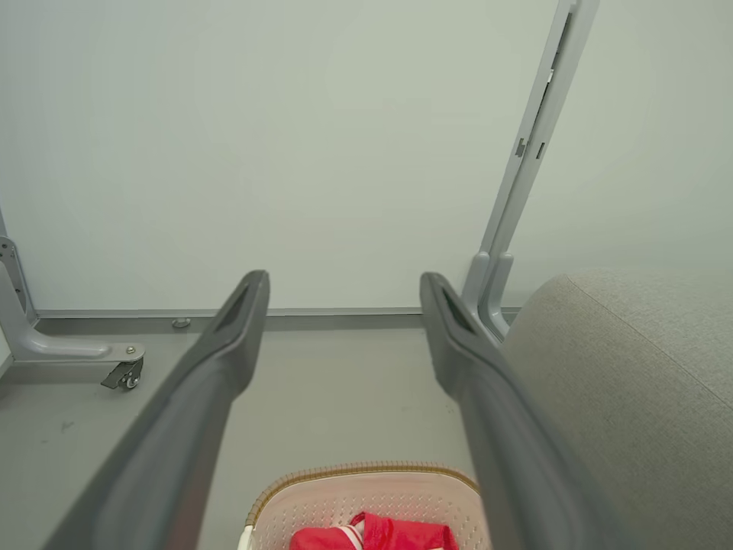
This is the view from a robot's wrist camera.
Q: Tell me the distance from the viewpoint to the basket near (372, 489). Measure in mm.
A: 467 mm
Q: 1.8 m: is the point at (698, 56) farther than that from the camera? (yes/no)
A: No
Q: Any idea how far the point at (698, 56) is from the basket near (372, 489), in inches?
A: 40.1 in
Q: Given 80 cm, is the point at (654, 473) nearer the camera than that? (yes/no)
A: Yes
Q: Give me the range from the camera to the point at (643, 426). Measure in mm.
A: 455 mm
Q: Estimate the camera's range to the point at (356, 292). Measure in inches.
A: 33.1 in
